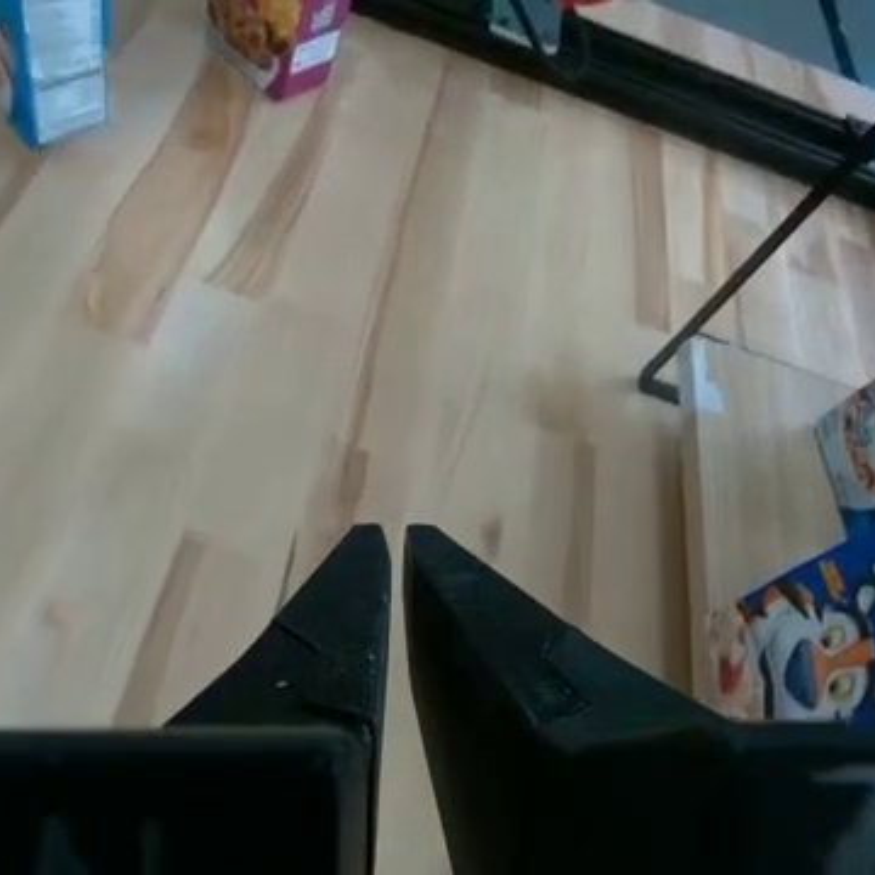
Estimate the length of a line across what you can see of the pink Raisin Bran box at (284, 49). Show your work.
Physical size ≈ 6.8 cm
Opposite edges: (222, 49), (336, 49)
Apparent size = 336 − 222 = 114 px
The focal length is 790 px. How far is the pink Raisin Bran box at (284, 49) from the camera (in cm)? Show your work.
Depth = focal length × physical size ÷ apparent size = 790 × 6.8 ÷ 114 = 47.1 cm
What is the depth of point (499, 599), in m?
0.081
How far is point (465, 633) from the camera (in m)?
0.075
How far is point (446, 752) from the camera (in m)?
0.083
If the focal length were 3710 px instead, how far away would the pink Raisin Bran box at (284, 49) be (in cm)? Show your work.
Depth = focal length × physical size ÷ apparent size = 3710 × 6.8 ÷ 114 = 221.3 cm
